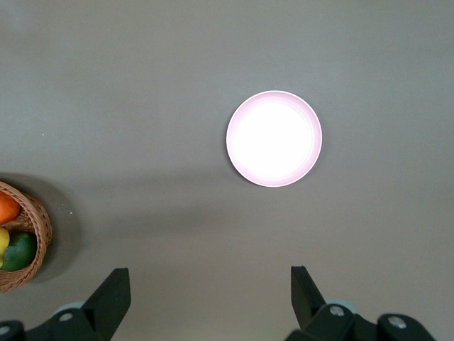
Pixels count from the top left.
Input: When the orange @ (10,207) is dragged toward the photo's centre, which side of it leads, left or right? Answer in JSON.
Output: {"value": "right"}
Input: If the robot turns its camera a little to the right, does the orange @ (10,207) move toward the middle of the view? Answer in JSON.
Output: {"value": "no"}
